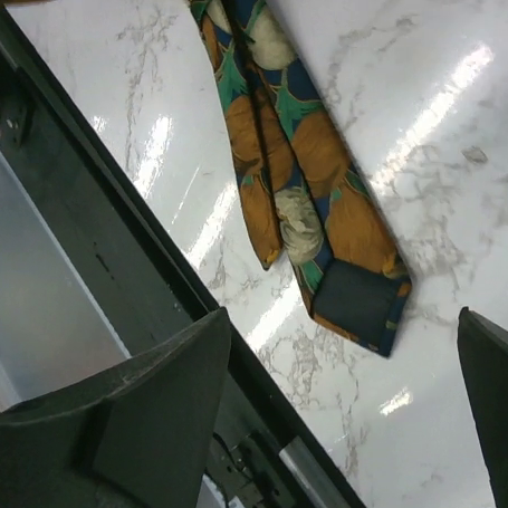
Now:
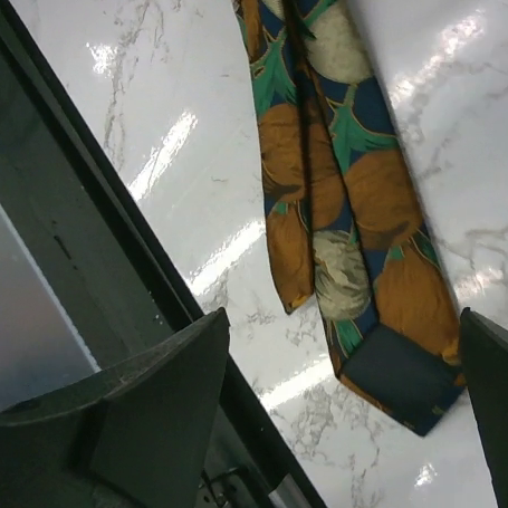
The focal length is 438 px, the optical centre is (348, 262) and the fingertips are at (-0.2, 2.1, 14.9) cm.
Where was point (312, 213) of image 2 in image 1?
[271, 178]
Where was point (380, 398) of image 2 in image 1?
[346, 326]
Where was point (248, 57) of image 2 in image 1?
[213, 69]
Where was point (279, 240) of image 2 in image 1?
[250, 207]
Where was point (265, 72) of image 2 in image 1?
[224, 76]
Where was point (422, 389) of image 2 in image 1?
[374, 307]
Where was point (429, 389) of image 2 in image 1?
[380, 306]
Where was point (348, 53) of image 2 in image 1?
[277, 45]
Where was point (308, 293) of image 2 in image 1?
[278, 247]
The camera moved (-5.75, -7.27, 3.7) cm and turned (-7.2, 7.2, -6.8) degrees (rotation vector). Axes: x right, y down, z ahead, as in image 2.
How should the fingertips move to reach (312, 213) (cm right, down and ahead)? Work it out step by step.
Match in image 1: (271, 178)
Lens distortion: small
Without the rotation = (271, 178) rotated by (7.2, -7.2, 6.8) degrees = (224, 103)
Parallax in y = 103 − 213 = -110 px
Pixels from centre = 103 − 262 = -159 px
Depth = (focal length × move down − pixels from centre × move ahead) / parallax = (438 × (-7.27) − (-159) × 3.7) / (-110) = (-3184.26 − (-588.3)) / (-110) = -2595.96 / (-110) = 23.6 cm
Right of the camera = (x − centre x) × depth / focal length = (312 − 348) × 23.6 / 438 = -1.9 cm
Down from the camera = (y − centre y) × depth / focal length = (213 − 262) × 23.6 / 438 = -2.6 cm
Offset = (right, down, depth) − fingertips = (-1.9, -2.6, 23.6) − (-0.2, 2.1, 14.9) = (-1.7, -4.7, 8.7) cm
If I closed now, would that point be between the fingertips? no
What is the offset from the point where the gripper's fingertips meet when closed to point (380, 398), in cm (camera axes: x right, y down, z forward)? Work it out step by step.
Match in image 1: (346, 326)
Lens distortion: small
Without the rotation = (346, 326) rotated by (7.2, -7.2, 6.8) degrees = (287, 267)
Parallax in y = 267 − 398 = -131 px
Pixels from centre = 267 − 262 = 5 px
Depth = (focal length × move down − pixels from centre × move ahead) / parallax = (438 × (-7.27) − 5 × 3.7) / (-131) = (-3184.26 − 18.5) / (-131) = -3202.76 / (-131) = 24.4 cm
Right of the camera = (x − centre x) × depth / focal length = (380 − 348) × 24.4 / 438 = 1.8 cm
Down from the camera = (y − centre y) × depth / focal length = (398 − 262) × 24.4 / 438 = 7.6 cm
Offset = (right, down, depth) − fingertips = (1.8, 7.6, 24.4) − (-0.2, 2.1, 14.9) = (2.0, 5.5, 9.5) cm
If I closed now, would that point be between the fingertips? no
